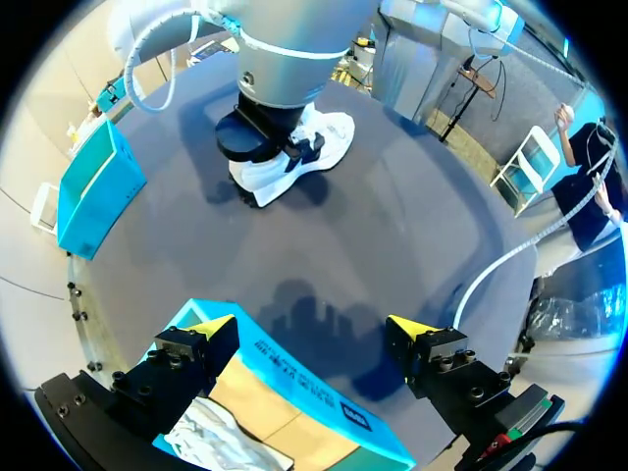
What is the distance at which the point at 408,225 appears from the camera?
380 mm

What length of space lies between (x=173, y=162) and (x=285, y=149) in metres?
0.359

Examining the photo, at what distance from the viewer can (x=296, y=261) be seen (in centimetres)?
35.3

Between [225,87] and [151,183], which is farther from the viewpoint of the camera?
[225,87]

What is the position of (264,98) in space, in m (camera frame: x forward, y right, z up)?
(0.161, -0.045, 0.135)

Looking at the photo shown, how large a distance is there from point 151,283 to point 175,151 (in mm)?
348

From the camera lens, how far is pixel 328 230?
1.222ft

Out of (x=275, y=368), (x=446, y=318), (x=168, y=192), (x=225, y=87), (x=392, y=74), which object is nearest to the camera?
(x=275, y=368)

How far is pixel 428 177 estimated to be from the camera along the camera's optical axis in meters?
0.420

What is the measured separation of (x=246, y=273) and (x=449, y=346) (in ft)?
1.081

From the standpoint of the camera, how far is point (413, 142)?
0.454 m

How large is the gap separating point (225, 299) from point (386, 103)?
3.157 ft

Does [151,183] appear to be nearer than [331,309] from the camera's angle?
No

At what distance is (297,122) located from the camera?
0.801ft

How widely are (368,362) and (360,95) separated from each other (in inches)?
27.12

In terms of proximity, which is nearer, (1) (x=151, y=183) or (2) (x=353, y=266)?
(2) (x=353, y=266)

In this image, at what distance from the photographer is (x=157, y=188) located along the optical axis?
398 millimetres

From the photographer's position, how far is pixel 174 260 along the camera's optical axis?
34.6 cm

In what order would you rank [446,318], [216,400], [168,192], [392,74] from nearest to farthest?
[216,400] < [446,318] < [168,192] < [392,74]

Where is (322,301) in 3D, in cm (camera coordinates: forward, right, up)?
(33.3, 1.7, -10.2)

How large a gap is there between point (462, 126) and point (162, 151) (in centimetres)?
265.4

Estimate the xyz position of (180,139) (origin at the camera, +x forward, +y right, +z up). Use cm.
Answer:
(45.0, -37.4, 28.4)

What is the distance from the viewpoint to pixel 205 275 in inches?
13.39
